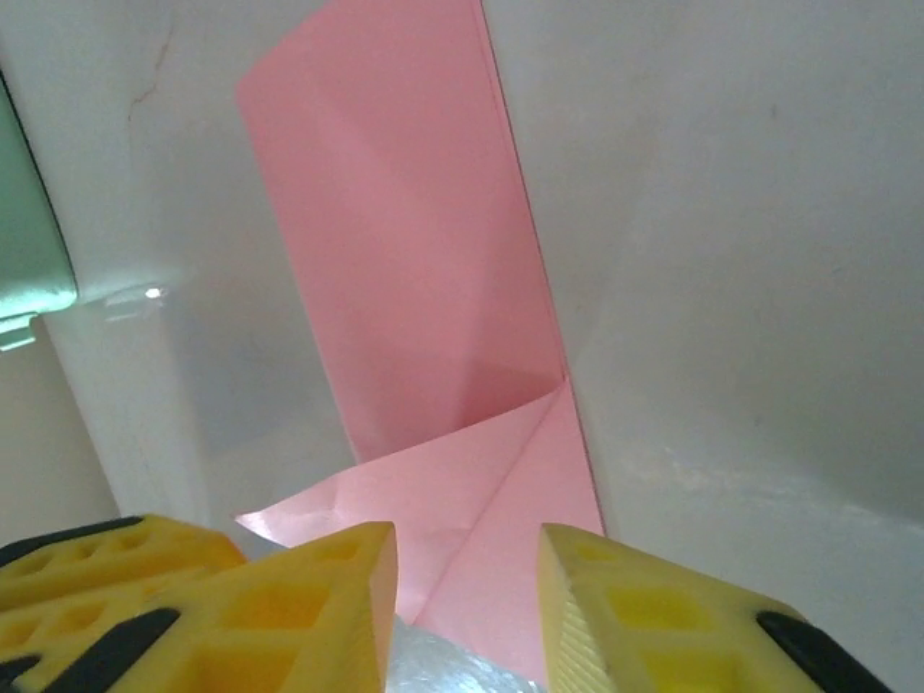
To land the fingertips on the long narrow pink paper plane at x=377, y=121, translate the gripper 22 millimetres to the left, 59 millimetres up and 80 millimetres forward.
